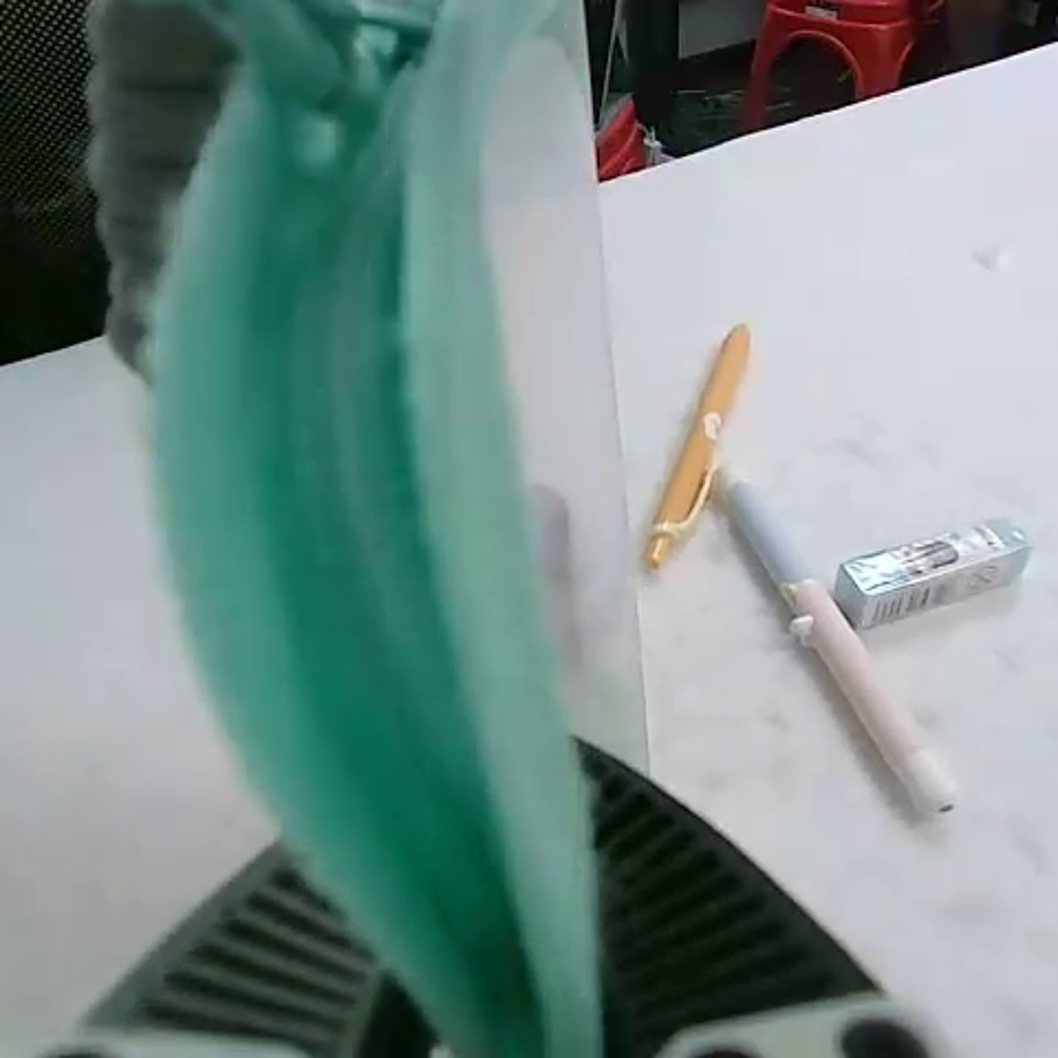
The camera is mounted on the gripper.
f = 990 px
For a two-finger grasp, how wide is the small teal box? Reply in plain English. 20 millimeters
How far does the pale blue-and-pink pen near <840, 655> lie from the point of view of this shot? Reply in plain English. 291 millimeters or so.
Is the orange pen near <702, 441> nearer the camera than the small teal box, or is it the reverse? Reply in plain English. Should be the small teal box.
The small teal box — how long is it? Reply in plain English. Roughly 61 millimeters.
Judging from the image, how far is the pale blue-and-pink pen near <840, 655> from the small teal box near <929, 569>? Reply in plain English. Approximately 41 millimeters.
